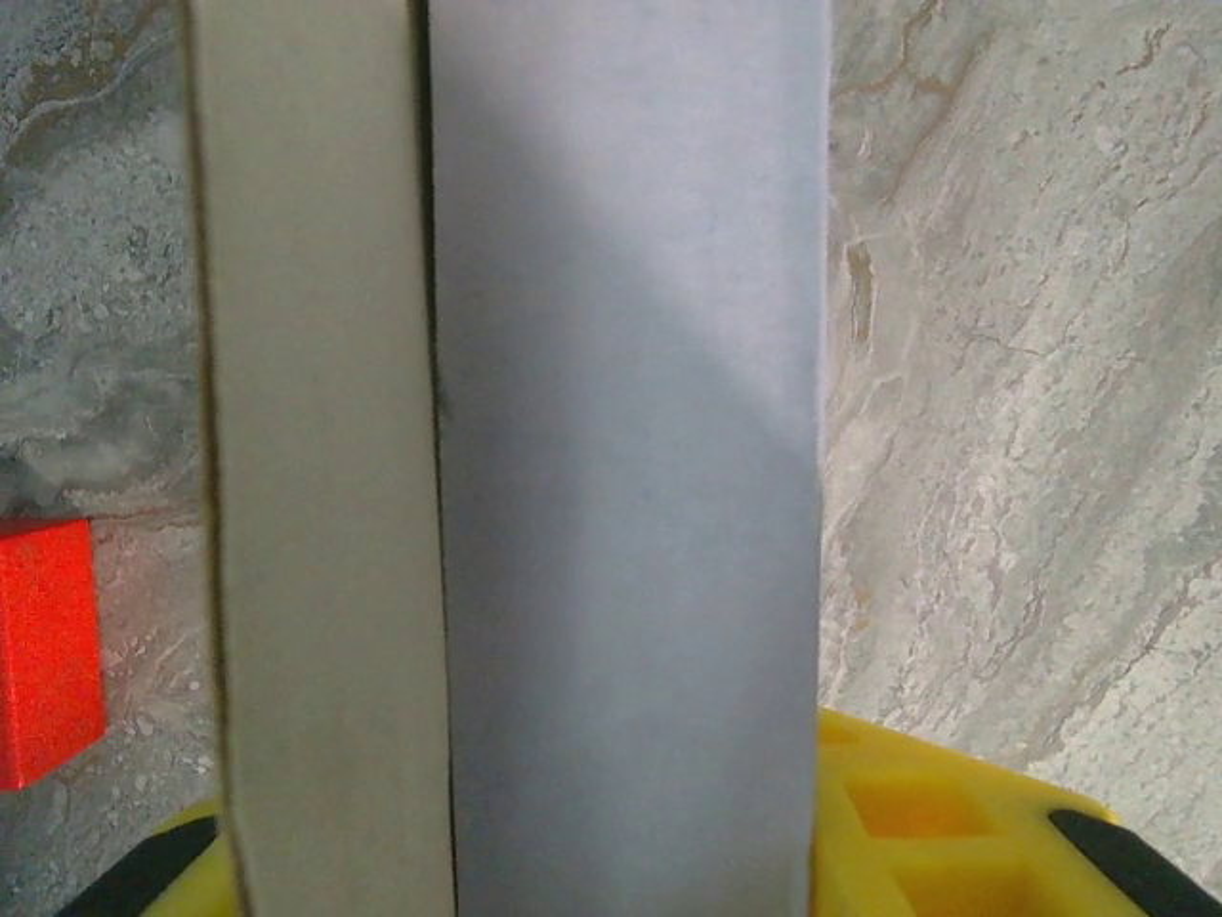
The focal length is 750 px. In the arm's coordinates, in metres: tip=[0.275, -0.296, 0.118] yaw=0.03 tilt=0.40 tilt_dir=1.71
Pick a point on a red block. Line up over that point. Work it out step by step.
Red block: at (52, 702)
Spot straight below the gripper: (630, 741)
Error right in the image: about -0.146 m
Error up in the image: about -0.029 m (measured in the arm's xy plane; from this camera angle, the point appears above the landing spot)
Image right, in the arm's axes = (cos(yaw), sin(yaw)) = (cos(0.03), sin(0.03)) = (1.000, 0.030)
Image up, in the arm's axes = (-sin(yaw), cos(yaw)) = (-0.030, 1.000)
Move = error right * image right + error up * image up = -0.146 * (1.000, 0.030) + (-0.029) * (-0.030, 1.000) = (-0.145, -0.033) m
New position = tip + move = (0.275, -0.296) + (-0.145, -0.033) = (0.130, -0.329) m
Length of the move = sqrt((-0.145)^2 + (-0.033)^2) = 0.149 m
Lined up to begin with (within 0.02 m)? 0.149 >= 0.02, so no
